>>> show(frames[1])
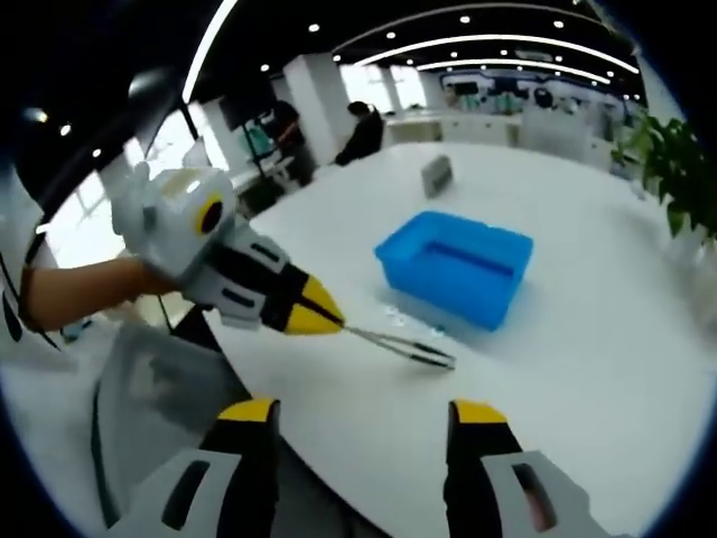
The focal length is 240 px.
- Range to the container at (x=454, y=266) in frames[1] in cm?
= 30.7
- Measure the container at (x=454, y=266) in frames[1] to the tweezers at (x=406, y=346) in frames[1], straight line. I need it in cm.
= 13.8
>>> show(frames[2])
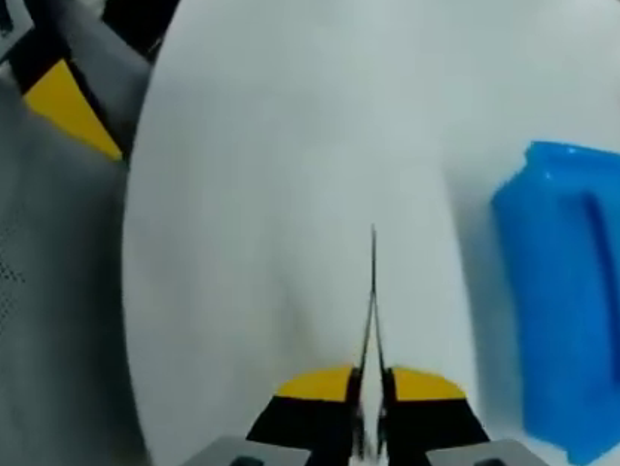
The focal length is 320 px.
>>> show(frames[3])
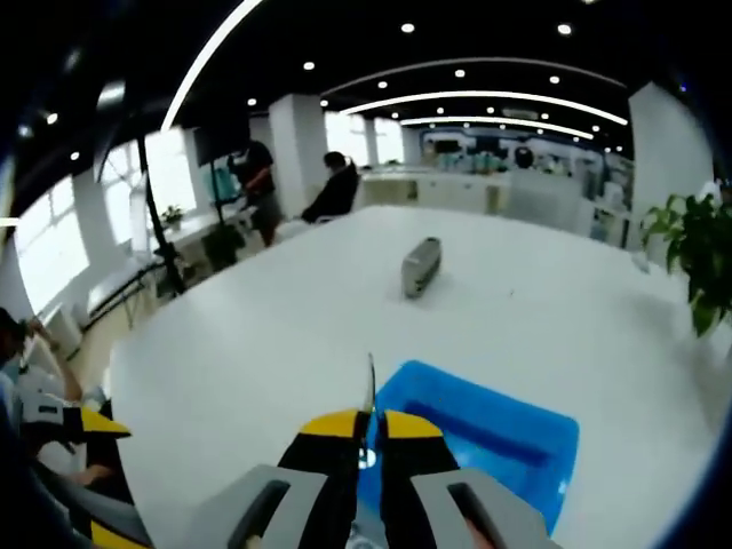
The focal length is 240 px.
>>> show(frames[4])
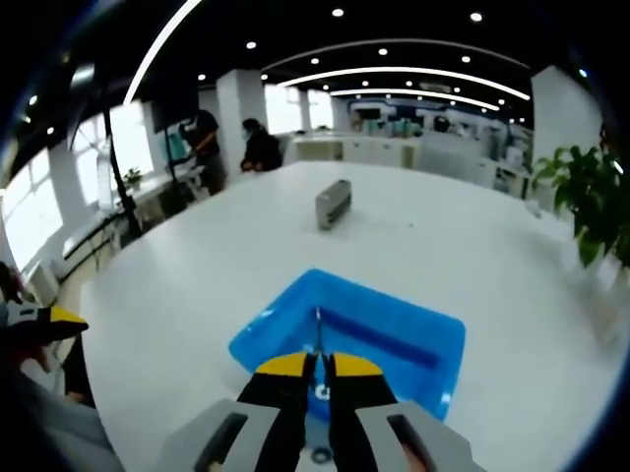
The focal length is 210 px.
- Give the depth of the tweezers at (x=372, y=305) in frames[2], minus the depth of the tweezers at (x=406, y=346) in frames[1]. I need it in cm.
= -8.6
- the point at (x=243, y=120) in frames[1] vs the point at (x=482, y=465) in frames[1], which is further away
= point at (x=243, y=120) in frames[1]
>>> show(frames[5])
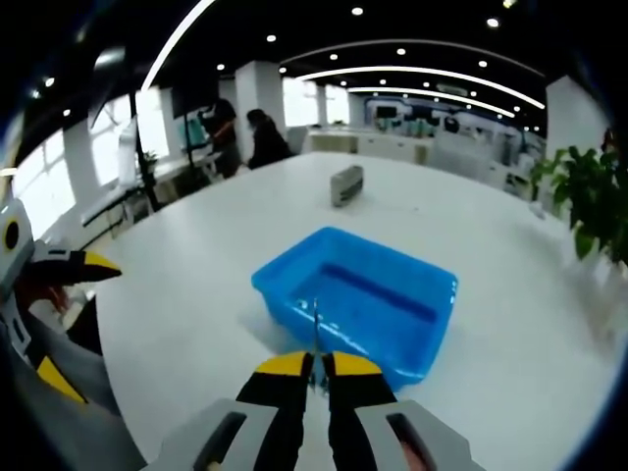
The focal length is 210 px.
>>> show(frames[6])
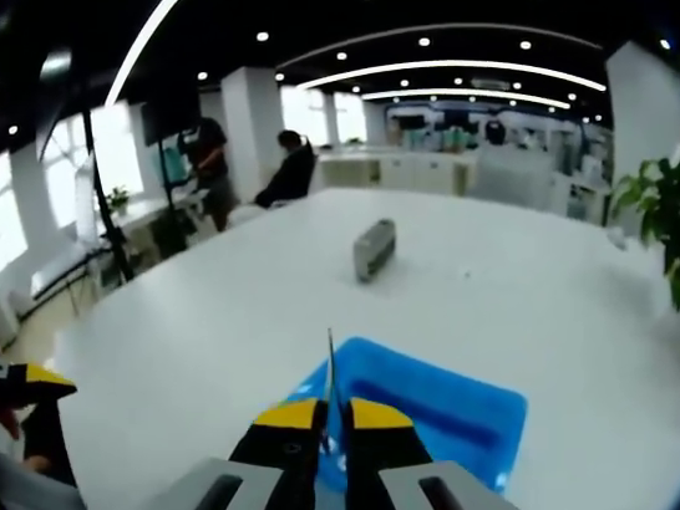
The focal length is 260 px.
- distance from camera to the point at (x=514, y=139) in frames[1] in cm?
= 184.1
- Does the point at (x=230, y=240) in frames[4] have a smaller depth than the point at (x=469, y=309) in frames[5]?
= No.
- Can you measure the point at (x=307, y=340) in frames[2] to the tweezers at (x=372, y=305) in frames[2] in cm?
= 3.8
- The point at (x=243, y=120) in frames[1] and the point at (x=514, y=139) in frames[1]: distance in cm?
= 266.7
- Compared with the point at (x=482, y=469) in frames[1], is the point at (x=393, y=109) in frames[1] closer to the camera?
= No.
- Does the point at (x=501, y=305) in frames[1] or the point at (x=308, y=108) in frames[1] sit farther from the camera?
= point at (x=308, y=108) in frames[1]
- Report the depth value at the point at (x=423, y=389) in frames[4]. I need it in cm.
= 14.3
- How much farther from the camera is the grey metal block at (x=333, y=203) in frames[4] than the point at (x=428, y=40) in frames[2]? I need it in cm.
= 16.8
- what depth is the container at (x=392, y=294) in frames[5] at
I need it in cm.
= 22.4
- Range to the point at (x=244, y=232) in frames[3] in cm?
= 191.1
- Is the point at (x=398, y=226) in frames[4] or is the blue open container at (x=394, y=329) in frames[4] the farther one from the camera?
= point at (x=398, y=226) in frames[4]
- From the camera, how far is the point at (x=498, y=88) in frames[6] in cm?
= 325.2
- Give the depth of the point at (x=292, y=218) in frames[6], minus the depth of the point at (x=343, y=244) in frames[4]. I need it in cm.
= 44.2
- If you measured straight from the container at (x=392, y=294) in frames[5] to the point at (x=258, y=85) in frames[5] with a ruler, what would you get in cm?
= 364.0
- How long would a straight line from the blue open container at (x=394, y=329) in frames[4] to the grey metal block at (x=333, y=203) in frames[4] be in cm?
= 26.1
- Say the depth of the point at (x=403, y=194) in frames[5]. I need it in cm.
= 49.8
